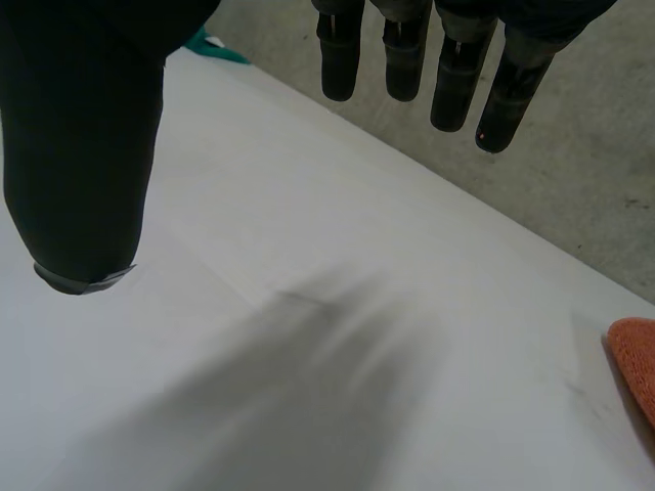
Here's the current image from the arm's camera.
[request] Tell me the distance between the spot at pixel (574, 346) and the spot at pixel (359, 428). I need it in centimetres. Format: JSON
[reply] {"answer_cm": 25.9}
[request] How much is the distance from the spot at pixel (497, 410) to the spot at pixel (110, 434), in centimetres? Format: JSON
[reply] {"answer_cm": 20.8}
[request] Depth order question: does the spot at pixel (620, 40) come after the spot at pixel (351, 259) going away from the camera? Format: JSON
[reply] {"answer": true}
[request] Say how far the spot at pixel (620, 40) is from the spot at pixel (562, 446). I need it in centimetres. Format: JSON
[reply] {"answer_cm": 55.1}
